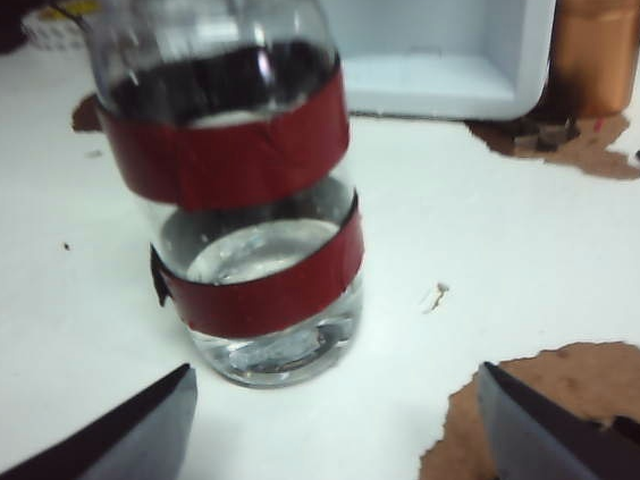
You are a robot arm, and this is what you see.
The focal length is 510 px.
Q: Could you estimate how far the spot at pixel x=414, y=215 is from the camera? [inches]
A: around 9.7 inches
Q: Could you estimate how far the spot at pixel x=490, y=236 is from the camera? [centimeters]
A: around 22.8 centimeters
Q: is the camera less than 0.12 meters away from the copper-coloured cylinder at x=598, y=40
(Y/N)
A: N
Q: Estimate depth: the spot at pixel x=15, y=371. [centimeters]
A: around 19.9 centimeters
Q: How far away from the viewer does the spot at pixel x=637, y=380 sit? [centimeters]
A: around 16.4 centimeters
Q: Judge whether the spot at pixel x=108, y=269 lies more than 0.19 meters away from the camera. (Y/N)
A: Y
